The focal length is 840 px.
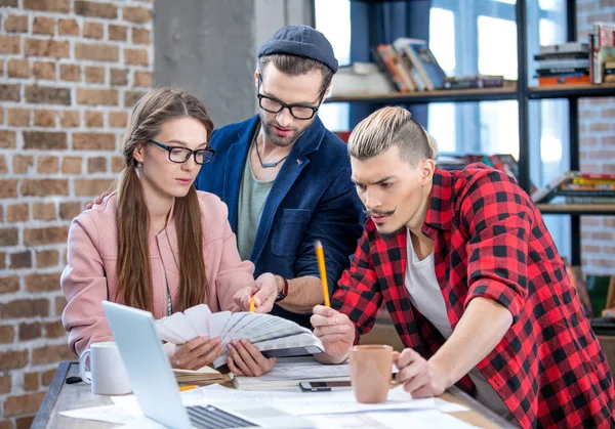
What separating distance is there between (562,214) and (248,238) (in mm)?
1793

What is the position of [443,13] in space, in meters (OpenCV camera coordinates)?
(0.66, -0.98, 4.12)

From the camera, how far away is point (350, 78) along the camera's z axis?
12.9ft

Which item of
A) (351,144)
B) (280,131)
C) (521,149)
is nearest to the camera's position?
(351,144)

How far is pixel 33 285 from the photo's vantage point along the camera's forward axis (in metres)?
3.29

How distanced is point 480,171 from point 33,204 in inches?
81.4

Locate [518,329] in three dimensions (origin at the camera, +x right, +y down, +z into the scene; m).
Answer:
(0.44, 0.24, 1.74)

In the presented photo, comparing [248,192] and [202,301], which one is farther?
[248,192]

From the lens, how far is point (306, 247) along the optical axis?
237 centimetres

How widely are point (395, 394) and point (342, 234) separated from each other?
88 cm

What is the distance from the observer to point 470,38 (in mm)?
4117

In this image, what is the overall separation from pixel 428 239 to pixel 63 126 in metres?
1.93

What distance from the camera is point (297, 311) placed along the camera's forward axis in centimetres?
225

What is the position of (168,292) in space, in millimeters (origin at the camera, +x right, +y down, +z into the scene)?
(-336, 188, 2037)

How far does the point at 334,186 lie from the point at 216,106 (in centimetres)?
130

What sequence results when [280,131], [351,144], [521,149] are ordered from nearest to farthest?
[351,144], [280,131], [521,149]

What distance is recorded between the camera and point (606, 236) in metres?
4.36

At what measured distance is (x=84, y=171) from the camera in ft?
11.1

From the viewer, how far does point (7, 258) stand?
324 centimetres

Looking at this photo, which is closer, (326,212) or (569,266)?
(326,212)

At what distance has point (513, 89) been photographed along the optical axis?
3664 millimetres

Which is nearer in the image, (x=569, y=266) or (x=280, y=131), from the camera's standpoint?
(x=280, y=131)

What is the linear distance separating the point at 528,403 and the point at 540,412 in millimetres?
113
